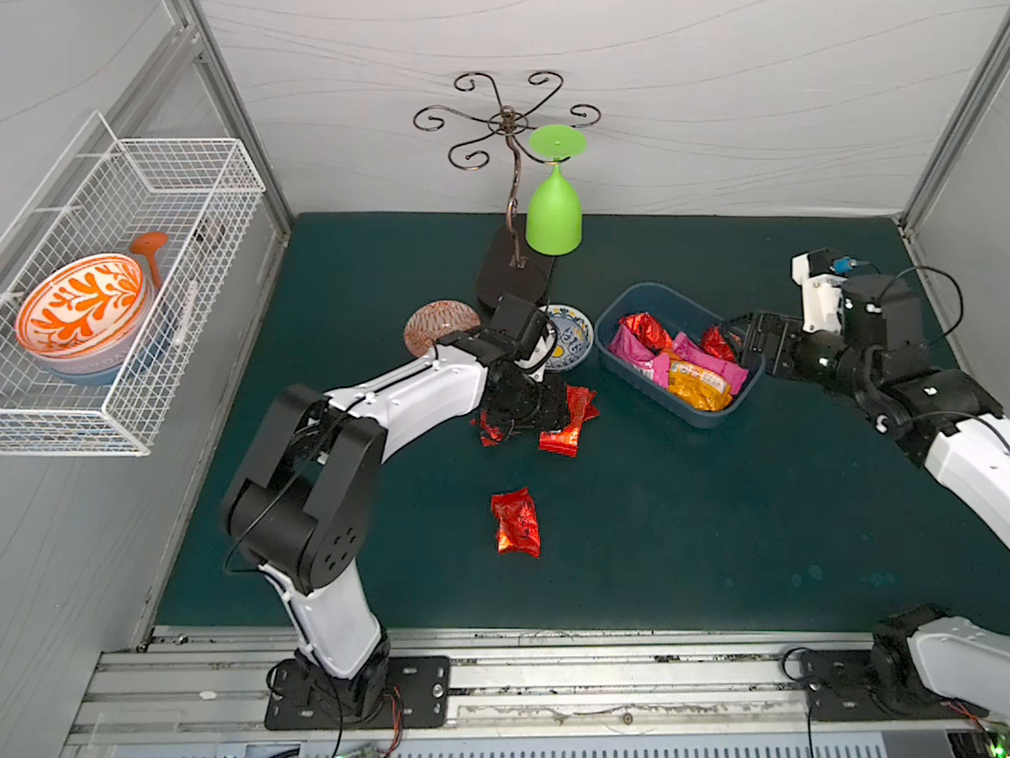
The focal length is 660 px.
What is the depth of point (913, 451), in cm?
56.9
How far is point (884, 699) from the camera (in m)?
0.727
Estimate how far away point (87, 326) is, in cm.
65.0
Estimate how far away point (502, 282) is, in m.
1.128
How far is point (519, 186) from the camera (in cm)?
102.8
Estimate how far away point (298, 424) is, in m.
0.496
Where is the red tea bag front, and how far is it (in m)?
(517, 527), 0.854 m
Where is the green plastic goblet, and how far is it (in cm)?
(554, 212), 91.9 cm
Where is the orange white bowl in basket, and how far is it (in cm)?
(82, 318), 65.1 cm
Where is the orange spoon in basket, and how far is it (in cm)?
(149, 244), 75.3 cm
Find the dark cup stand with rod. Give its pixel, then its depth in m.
(515, 275), 1.140 m
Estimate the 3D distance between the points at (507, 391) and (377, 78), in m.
0.594
